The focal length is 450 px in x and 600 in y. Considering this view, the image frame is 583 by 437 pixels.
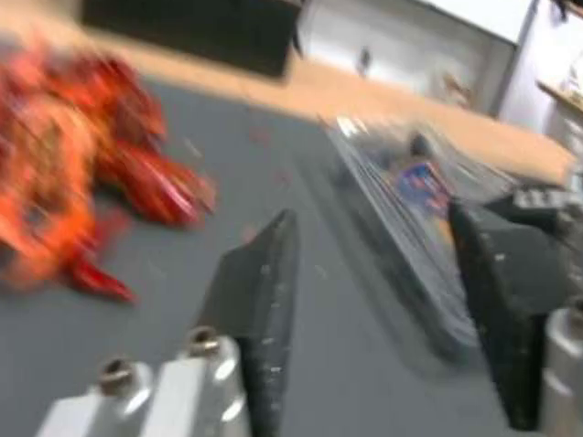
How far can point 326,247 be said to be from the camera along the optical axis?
0.297 metres

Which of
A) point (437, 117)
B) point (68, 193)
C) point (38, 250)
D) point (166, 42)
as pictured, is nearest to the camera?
point (38, 250)

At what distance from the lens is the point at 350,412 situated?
200 millimetres

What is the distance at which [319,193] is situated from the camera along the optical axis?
352mm

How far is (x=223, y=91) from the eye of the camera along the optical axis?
0.460m

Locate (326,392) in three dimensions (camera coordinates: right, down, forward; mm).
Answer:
(16, 60, 205)

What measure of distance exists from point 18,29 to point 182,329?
1.042 ft

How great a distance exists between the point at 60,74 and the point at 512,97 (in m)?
3.307

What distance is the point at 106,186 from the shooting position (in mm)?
265

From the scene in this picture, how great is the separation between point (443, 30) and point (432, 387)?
10.350 feet

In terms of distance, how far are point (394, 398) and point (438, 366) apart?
42 mm

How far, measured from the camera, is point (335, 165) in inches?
15.86

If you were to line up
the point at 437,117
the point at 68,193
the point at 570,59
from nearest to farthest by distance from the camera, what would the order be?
the point at 68,193
the point at 437,117
the point at 570,59

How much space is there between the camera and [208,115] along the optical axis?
39.6cm

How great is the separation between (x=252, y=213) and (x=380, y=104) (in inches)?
14.69

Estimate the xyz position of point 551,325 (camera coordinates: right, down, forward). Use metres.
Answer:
(0.046, 0.014, 0.075)

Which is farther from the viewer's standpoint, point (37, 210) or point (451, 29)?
point (451, 29)

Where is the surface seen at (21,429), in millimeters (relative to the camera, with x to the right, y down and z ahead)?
(-89, 52, 157)

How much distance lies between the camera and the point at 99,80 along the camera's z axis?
0.310m

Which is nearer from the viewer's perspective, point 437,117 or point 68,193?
point 68,193

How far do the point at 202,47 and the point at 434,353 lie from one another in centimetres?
36.6

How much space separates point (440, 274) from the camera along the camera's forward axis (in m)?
0.285

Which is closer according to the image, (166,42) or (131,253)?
(131,253)
